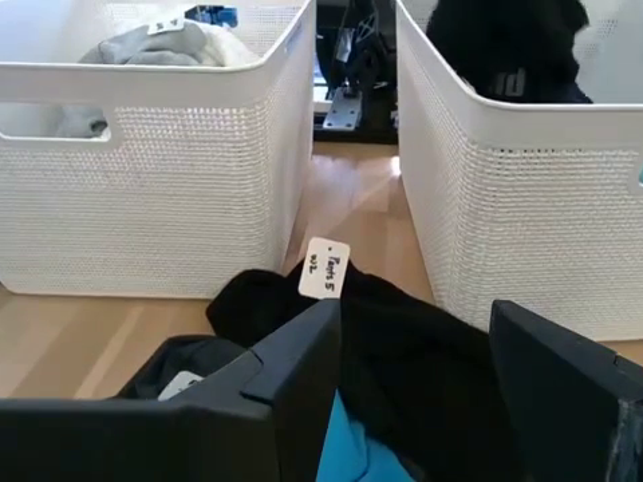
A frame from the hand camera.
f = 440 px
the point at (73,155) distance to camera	321 millimetres.
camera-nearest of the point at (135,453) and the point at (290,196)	The point at (135,453).
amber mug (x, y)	Not found.
